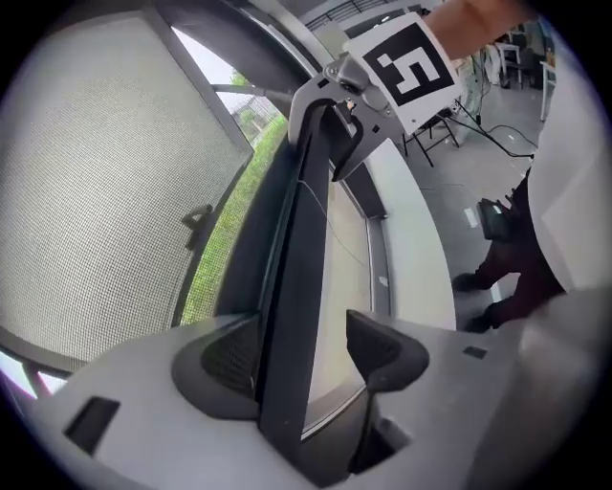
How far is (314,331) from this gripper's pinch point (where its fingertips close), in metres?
0.04

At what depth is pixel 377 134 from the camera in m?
0.13

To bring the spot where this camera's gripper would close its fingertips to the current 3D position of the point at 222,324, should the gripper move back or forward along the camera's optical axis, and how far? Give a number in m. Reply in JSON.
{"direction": "back", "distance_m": 0.053}

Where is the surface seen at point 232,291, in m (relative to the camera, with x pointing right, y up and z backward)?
(-0.044, -0.030, -0.081)

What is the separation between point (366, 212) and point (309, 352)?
886 mm

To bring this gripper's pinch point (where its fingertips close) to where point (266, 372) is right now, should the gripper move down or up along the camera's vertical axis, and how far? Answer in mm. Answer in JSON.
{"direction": "down", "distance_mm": 34}

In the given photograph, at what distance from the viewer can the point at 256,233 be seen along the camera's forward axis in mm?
102

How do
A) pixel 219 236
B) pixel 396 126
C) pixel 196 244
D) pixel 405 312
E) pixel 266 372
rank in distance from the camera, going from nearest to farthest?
pixel 266 372, pixel 396 126, pixel 196 244, pixel 219 236, pixel 405 312

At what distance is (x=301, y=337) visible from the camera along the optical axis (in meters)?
0.11

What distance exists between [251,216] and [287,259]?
0.04 m

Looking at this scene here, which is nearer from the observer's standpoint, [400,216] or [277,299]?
[277,299]

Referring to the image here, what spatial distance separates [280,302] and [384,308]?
0.69m

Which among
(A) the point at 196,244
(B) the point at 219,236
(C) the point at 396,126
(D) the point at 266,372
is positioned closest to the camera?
(D) the point at 266,372

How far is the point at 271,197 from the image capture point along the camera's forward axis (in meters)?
0.12

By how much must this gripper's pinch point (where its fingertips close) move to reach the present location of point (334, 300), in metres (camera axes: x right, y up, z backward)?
(0.132, -0.217, -0.535)

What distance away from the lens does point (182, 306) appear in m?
0.27

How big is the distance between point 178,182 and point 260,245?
38.7 centimetres

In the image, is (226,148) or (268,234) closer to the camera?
(268,234)

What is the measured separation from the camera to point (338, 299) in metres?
0.66

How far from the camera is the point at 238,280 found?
86 millimetres

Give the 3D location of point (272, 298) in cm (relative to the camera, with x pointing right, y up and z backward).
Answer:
(-2.3, -3.9, -9.8)

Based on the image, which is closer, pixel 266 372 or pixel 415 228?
pixel 266 372

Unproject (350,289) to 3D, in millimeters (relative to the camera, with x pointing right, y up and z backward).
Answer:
(235, -235, -700)

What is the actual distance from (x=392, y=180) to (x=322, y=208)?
1.07 metres

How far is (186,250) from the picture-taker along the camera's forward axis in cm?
30.9

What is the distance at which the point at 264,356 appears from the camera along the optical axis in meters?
0.08
